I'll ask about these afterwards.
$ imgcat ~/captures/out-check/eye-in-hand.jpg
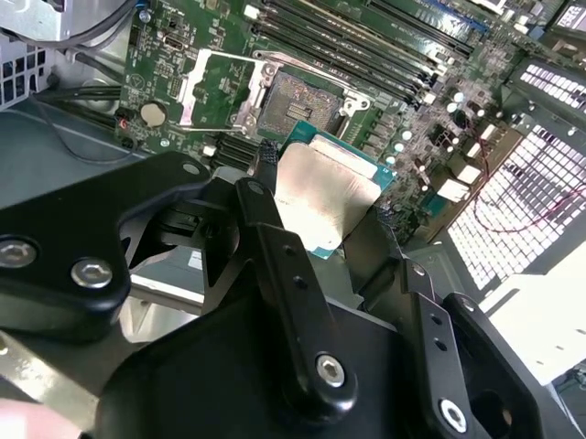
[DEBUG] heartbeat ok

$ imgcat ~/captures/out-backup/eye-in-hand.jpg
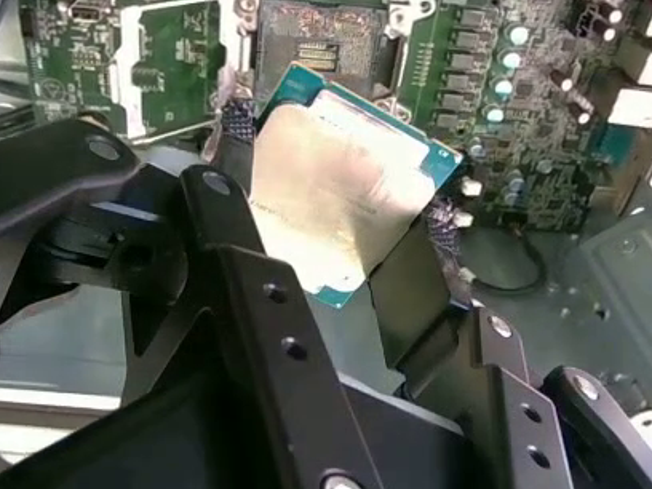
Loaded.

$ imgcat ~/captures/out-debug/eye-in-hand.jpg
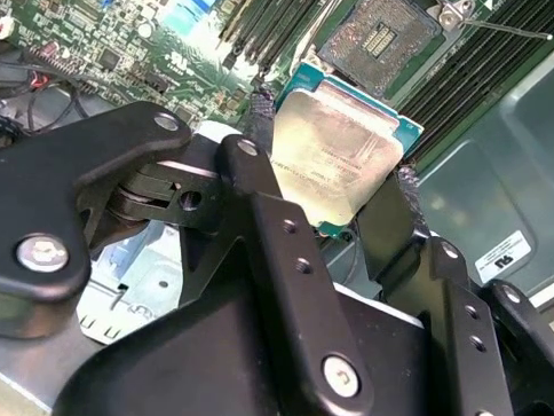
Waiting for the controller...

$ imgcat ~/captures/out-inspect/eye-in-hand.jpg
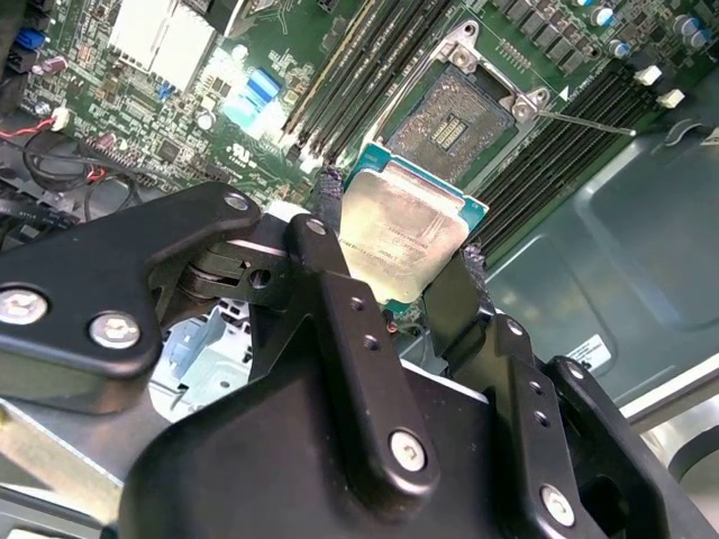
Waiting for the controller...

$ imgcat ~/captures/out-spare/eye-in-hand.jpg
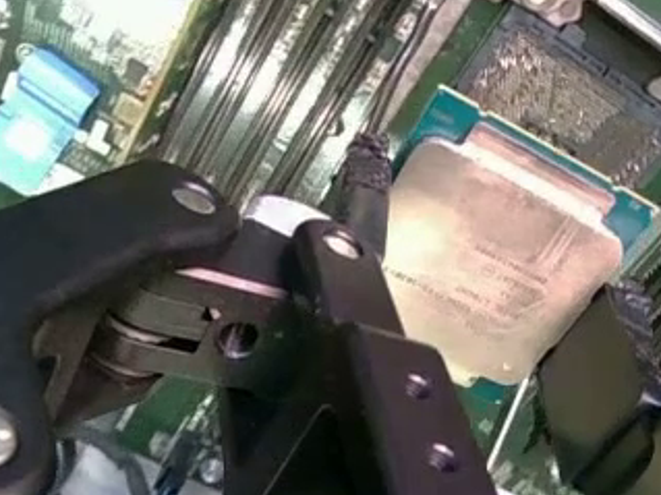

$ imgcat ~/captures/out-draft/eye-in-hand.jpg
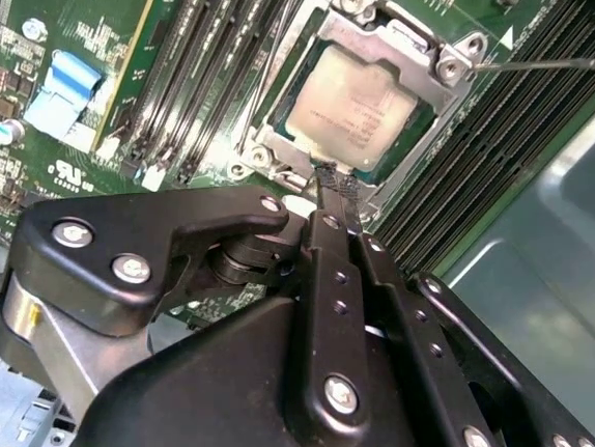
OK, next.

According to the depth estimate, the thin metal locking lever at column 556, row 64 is 123mm from the camera.
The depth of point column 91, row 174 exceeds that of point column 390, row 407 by 110mm.
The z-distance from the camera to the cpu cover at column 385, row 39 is 152mm.
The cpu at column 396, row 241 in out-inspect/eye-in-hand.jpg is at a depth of 146mm.
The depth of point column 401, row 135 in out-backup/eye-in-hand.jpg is 140mm.
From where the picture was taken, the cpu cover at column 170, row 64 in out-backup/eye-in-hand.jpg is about 306mm away.
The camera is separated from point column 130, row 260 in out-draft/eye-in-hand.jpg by 71mm.
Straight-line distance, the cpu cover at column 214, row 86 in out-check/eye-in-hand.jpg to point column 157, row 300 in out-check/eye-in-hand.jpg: 176mm.
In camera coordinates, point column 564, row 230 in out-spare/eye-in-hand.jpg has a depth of 139mm.
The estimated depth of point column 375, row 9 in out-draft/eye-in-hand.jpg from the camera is 151mm.
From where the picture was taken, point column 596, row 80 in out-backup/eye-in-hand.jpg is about 317mm away.
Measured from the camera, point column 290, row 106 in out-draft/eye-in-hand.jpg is 166mm away.
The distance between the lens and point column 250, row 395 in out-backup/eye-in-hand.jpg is 71mm.
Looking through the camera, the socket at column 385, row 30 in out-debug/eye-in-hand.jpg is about 269mm away.
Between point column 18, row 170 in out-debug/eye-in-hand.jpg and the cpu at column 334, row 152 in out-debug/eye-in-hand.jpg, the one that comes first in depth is point column 18, row 170 in out-debug/eye-in-hand.jpg.
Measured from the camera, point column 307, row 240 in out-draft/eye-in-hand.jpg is 111mm away.
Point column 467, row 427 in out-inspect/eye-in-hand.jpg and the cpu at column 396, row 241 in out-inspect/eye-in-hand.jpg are 74mm apart.
